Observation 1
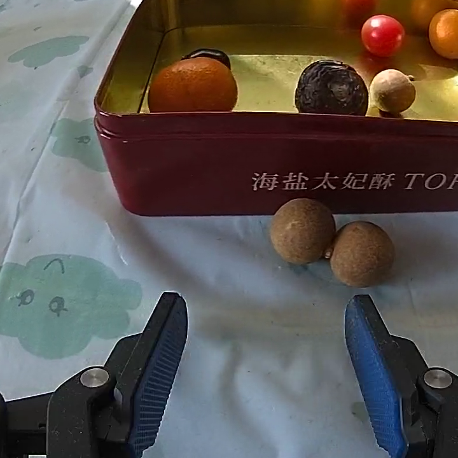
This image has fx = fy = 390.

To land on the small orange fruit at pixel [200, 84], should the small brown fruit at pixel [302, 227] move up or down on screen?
up
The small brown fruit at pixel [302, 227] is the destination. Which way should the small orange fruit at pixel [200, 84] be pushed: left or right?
right
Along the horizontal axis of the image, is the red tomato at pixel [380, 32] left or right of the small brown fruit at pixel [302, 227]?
right
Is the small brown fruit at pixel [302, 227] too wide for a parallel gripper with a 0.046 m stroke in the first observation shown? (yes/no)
no
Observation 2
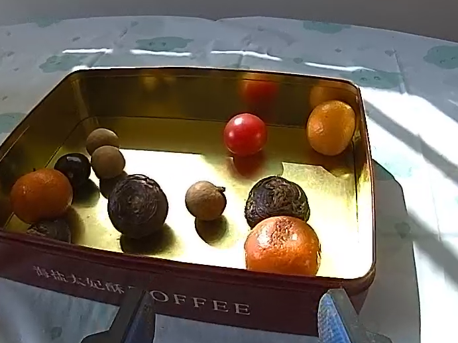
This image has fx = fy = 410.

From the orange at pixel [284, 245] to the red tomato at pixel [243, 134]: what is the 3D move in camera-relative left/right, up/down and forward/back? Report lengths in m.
left by 0.018 m, up by 0.067 m, forward by 0.084 m
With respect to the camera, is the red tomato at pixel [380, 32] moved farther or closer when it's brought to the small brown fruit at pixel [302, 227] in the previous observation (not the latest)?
closer
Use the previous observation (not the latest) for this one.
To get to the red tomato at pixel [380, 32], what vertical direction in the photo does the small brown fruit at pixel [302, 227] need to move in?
up
